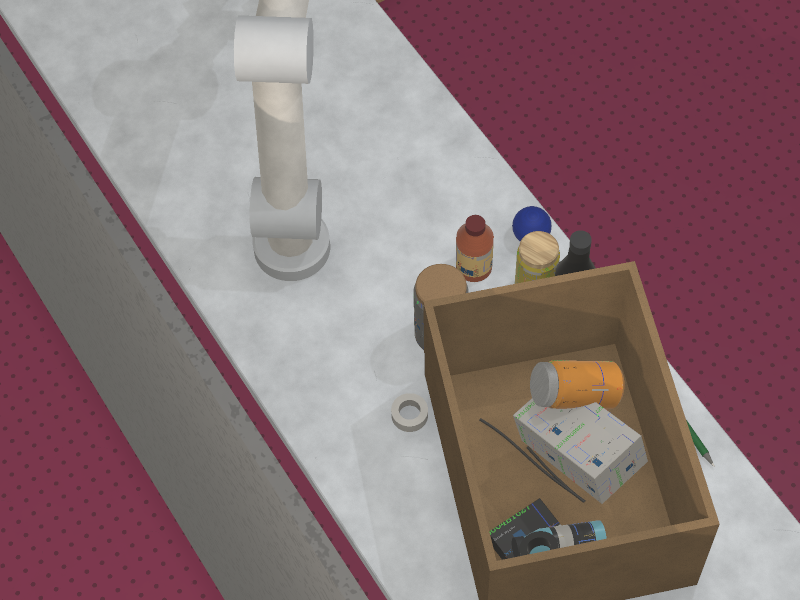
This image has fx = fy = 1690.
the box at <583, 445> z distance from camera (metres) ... 2.3
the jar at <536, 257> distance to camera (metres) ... 2.5
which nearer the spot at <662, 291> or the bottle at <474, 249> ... bottle at <474, 249>
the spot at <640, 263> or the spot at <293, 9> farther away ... spot at <640, 263>
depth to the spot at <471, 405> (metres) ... 2.5
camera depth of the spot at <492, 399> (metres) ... 2.5
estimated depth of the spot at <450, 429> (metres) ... 2.3
